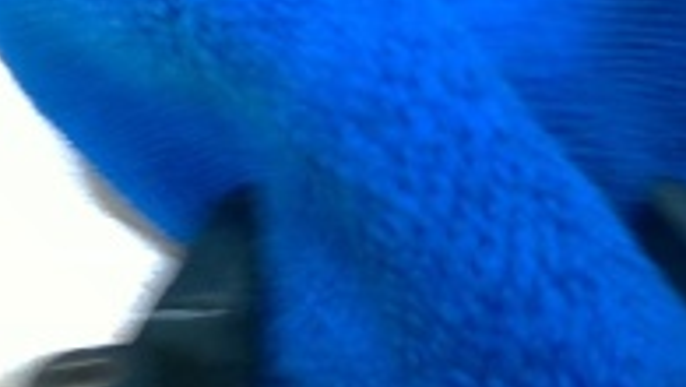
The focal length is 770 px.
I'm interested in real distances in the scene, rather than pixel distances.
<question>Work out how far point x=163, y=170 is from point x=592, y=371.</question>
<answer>Roughly 54 mm</answer>
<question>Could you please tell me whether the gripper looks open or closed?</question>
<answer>It appears to be open, with dark finger-like parts set apart at the left and right.</answer>
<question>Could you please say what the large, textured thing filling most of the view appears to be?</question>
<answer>Blue, fuzzy fabric-like material</answer>
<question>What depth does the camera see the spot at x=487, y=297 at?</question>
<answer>Roughly 68 mm</answer>
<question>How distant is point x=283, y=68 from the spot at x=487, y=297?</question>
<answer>Roughly 29 mm</answer>
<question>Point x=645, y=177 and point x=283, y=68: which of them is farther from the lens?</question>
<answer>Point x=645, y=177</answer>
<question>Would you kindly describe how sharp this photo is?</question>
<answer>The photo is quite blurry, with soft edges and little fine detail.</answer>
